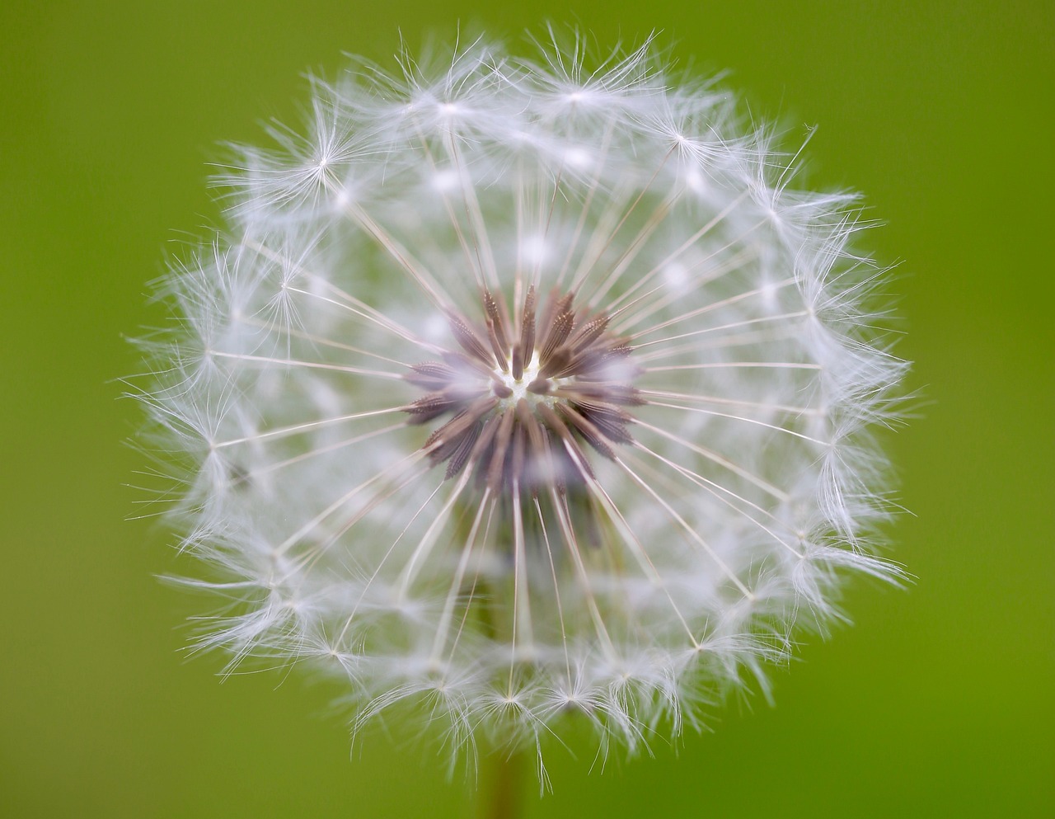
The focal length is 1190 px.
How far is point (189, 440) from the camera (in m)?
0.071
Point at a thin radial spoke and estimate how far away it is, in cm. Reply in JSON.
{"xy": [519, 586], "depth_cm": 6.6}
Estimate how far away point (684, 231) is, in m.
0.075
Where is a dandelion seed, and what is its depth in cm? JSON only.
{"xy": [526, 395], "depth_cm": 6.7}
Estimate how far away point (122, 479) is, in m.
0.093
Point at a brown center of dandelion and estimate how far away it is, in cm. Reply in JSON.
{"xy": [527, 395], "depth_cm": 6.7}
